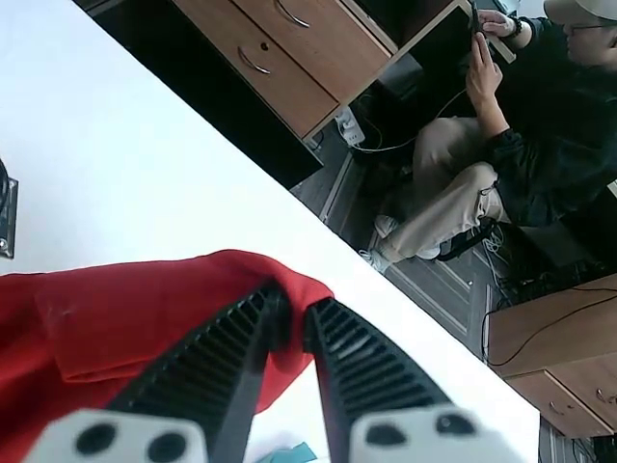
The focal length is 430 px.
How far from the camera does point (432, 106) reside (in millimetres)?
1705

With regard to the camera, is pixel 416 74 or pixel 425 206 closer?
pixel 425 206

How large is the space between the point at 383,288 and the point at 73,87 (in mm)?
343

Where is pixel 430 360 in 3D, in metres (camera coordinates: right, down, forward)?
(0.123, 0.139, 0.471)

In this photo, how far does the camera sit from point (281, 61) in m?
1.13

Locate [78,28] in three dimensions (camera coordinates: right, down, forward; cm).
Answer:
(-20.5, -17.4, 37.3)

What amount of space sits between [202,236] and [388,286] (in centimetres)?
21.5

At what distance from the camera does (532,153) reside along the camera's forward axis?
1245mm

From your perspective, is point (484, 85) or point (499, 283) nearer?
point (484, 85)

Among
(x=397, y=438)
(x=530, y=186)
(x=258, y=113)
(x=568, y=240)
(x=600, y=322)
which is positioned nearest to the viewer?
(x=397, y=438)

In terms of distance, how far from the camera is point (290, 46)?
109.9 centimetres

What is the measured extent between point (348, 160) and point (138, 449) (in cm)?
173.9

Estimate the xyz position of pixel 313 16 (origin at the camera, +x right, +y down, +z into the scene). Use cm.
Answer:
(-0.8, -51.0, 103.5)

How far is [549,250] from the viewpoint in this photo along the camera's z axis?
7.053ft

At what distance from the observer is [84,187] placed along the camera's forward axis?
321 mm

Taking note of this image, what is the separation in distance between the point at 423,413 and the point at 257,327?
0.158 feet

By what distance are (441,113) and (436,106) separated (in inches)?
3.74

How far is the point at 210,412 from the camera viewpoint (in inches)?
3.28

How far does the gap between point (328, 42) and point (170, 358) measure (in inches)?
42.88

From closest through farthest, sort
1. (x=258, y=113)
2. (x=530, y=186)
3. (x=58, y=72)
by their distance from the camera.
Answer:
(x=58, y=72), (x=258, y=113), (x=530, y=186)

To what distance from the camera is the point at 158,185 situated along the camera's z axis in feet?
1.18

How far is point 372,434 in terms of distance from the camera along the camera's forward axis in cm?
7.5
